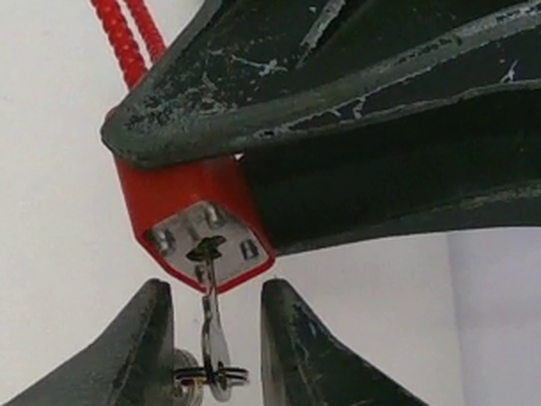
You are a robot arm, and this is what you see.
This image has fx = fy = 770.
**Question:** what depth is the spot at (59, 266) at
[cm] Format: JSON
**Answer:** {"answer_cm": 41.0}

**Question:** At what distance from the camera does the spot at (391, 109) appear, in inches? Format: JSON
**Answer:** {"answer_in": 4.9}

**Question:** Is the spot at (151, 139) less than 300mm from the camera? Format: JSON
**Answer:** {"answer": true}

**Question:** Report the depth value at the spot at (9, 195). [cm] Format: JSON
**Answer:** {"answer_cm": 39.2}

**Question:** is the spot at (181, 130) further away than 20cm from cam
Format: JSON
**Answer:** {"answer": false}

